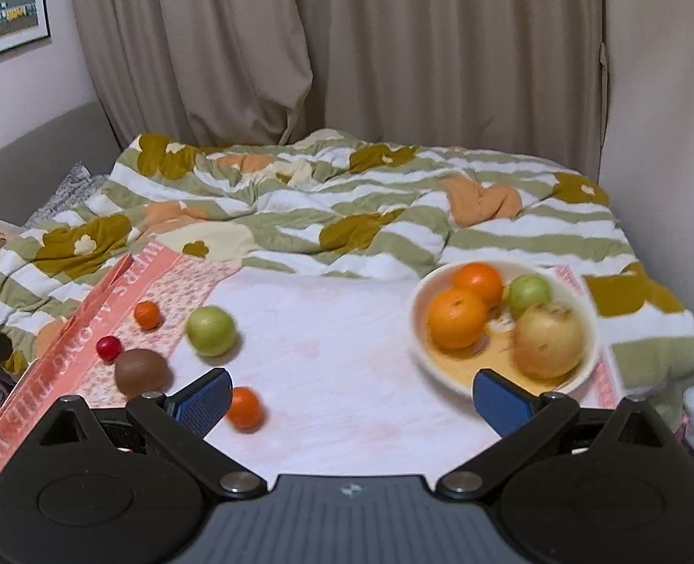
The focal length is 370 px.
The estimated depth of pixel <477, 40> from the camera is 110.4 centimetres.
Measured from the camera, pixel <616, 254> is 70.9 centimetres away.
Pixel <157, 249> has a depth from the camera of 56.6 centimetres.
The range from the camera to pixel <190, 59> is 122.2 centimetres.
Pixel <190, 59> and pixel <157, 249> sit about 110.1 centimetres from each other.
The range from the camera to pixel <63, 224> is 93.8 centimetres.
